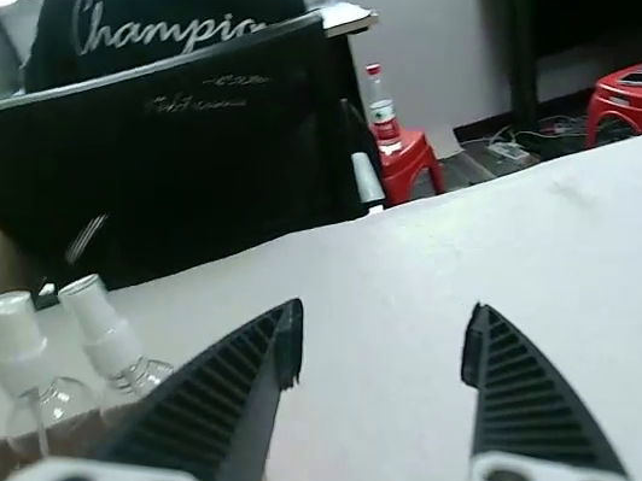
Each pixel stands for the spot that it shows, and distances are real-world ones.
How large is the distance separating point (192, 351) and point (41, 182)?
29.3cm

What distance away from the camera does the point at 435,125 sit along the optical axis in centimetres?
255.6

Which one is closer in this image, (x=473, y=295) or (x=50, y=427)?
(x=50, y=427)

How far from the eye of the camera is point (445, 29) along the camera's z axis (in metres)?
2.34

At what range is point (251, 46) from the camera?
53.5cm

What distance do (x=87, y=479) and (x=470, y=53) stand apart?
8.501ft

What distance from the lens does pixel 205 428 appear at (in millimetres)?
92

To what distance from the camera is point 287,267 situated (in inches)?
19.85

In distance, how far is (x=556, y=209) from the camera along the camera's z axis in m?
0.49

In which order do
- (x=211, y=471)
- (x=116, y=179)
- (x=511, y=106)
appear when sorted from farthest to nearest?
(x=511, y=106) → (x=116, y=179) → (x=211, y=471)

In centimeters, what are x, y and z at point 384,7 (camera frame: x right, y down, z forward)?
(26.5, -97.6, 225.4)

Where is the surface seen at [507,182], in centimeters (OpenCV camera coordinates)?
(19.0, -5.9, 54.7)

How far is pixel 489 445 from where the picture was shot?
8.7 cm

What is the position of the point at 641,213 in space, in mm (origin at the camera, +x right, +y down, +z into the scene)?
(272, -23, 455)

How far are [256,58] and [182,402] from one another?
19.55 inches

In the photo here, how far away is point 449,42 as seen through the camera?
237.3 cm

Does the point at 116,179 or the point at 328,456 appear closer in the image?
the point at 328,456

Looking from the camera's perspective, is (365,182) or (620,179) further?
(365,182)

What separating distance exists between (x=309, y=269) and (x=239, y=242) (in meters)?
0.24

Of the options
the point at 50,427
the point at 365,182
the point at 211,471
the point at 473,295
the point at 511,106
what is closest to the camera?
the point at 211,471

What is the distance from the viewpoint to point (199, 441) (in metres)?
0.09

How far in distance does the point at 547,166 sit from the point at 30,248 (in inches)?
23.54

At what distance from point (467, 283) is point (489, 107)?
7.677ft
